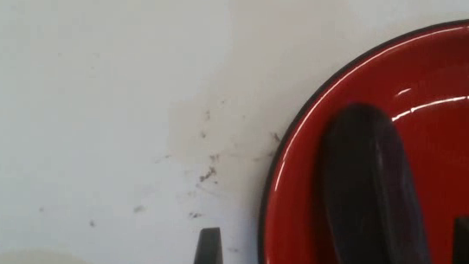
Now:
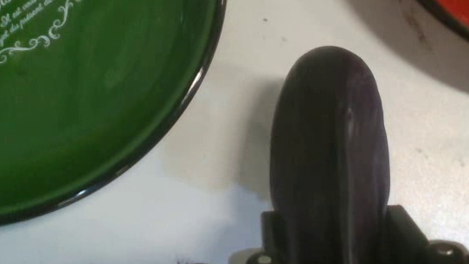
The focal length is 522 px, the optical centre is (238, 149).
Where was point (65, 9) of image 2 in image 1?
out of view
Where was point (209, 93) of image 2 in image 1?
out of view
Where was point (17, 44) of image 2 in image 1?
out of view
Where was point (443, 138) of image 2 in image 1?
out of view
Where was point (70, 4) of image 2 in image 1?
out of view
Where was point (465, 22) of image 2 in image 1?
out of view
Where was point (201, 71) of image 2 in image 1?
out of view
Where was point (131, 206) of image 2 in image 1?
out of view
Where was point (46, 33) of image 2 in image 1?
out of view
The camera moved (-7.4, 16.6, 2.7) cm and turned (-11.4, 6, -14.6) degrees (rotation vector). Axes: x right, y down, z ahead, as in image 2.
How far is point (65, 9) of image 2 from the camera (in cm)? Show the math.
Match in image 1: out of view, so can't triangulate
Estimated depth ~ 26.0 cm
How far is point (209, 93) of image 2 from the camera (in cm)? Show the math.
Match in image 1: out of view, so can't triangulate
Estimated depth ~ 25.5 cm
